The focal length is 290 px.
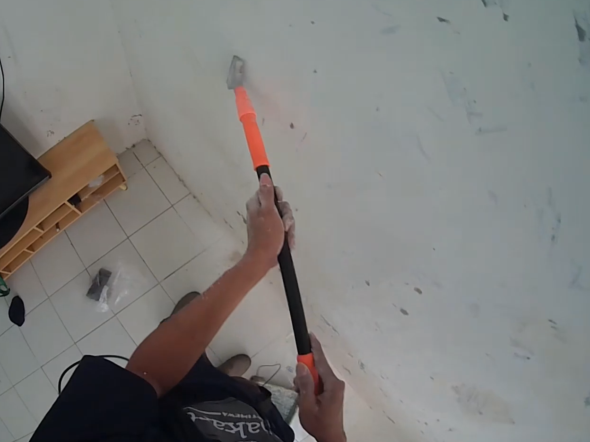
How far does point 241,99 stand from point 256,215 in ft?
0.735

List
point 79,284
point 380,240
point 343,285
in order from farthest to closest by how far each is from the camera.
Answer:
point 79,284
point 343,285
point 380,240

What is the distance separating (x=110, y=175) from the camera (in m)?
1.179

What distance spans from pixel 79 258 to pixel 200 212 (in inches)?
28.74

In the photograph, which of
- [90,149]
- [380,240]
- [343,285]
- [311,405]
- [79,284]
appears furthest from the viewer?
[79,284]

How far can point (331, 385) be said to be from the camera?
1.174 feet

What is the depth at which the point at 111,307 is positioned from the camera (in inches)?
47.21

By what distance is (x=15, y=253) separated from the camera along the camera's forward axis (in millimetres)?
921

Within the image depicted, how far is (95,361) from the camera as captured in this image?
0.879 ft

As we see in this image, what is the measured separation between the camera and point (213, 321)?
0.381 metres

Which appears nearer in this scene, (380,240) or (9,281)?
(380,240)

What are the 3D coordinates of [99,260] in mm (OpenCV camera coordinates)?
(-1004, 219, 1266)

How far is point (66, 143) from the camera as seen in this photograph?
3.243 feet

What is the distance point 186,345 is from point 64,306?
1335 mm

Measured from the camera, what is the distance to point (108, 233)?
1.312m

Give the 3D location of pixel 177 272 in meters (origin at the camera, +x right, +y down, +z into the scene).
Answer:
(-0.585, 0.267, 1.376)

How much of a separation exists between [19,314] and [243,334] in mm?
1292

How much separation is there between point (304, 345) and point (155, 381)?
22.0cm

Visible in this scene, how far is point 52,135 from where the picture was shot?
0.935 metres

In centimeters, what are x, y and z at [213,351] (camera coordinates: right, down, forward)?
(-39.1, 67.8, 135.1)

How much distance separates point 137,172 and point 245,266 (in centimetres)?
135.7

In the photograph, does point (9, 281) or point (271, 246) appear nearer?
point (271, 246)
